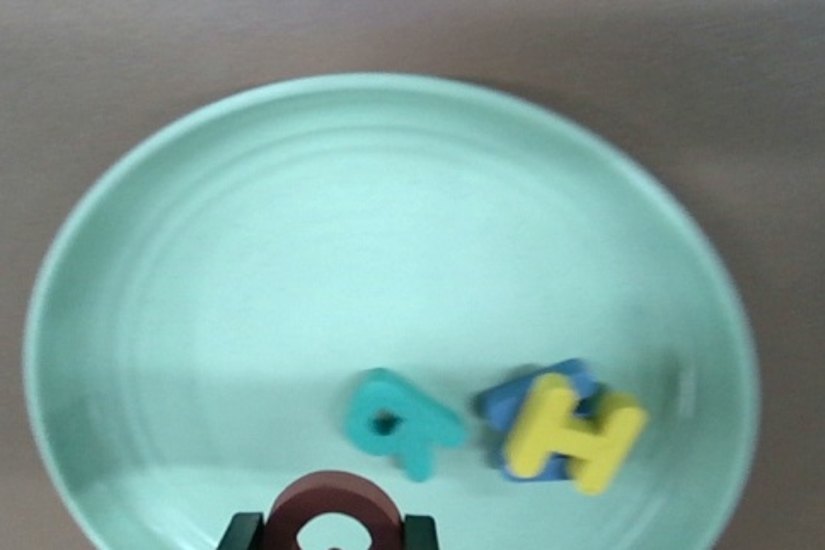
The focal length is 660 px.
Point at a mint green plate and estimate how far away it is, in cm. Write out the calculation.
Position in the image: (317, 230)
Opposite edges: (31, 305), (755, 379)
Size in pixels = √((755 − 31)² + (379 − 305)²) = 728 px
Actual size ≈ 18.4 cm
Distance from the camera = focal length × actual size / size in pixels = 660 × 18.4 / 728 = 16.7 cm
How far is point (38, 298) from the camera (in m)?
0.17
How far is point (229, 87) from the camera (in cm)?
17.3
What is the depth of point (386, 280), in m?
0.19
